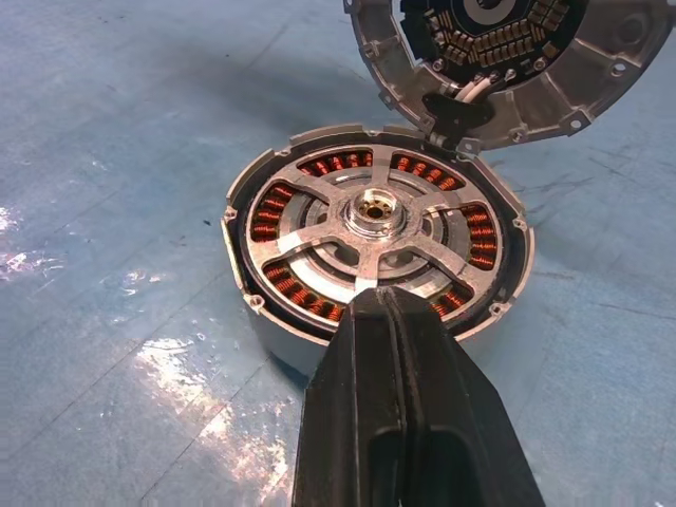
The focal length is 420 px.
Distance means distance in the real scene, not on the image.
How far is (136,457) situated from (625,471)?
139 mm

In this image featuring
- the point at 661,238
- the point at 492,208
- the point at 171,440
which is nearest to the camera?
the point at 171,440

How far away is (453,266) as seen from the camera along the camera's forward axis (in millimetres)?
123

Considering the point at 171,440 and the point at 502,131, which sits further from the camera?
the point at 502,131

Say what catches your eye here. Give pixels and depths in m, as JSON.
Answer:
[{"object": "spoked rotor", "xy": [372, 218], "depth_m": 0.132}, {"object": "motor housing", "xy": [278, 346], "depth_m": 0.120}]

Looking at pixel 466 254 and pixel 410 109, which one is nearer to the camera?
pixel 466 254

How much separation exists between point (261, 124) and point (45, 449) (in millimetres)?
160

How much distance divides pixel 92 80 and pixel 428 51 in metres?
0.19

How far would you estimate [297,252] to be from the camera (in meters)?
0.13

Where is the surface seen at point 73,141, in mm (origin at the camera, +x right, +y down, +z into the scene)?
(-125, -55, 196)

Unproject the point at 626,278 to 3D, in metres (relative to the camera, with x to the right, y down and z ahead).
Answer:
(0.113, 0.009, 0.160)

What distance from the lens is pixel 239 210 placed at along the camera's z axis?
5.22 inches

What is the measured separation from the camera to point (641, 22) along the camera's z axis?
0.345 feet

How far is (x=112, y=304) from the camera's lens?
144mm

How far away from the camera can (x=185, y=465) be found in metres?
0.12

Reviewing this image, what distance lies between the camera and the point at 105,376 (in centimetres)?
12.9

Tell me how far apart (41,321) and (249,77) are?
6.52 inches

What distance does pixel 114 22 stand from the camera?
27.0 centimetres
